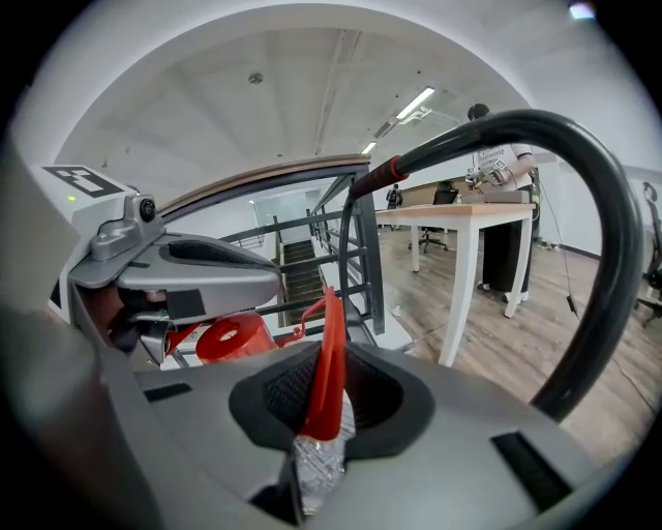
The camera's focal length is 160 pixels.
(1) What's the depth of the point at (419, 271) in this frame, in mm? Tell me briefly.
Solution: The distance between the lens and the point at (419, 271) is 1783 mm.
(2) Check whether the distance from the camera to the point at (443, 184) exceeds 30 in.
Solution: Yes
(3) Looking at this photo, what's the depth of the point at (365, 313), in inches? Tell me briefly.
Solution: The distance from the camera to the point at (365, 313) is 34.3 in.
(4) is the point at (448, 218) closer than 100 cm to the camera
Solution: Yes
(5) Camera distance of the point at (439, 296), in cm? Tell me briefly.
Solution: From the viewpoint of this photo, the point at (439, 296) is 121.7 cm away.
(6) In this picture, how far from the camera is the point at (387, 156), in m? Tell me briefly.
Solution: The point at (387, 156) lies at roughly 5.600 m from the camera.
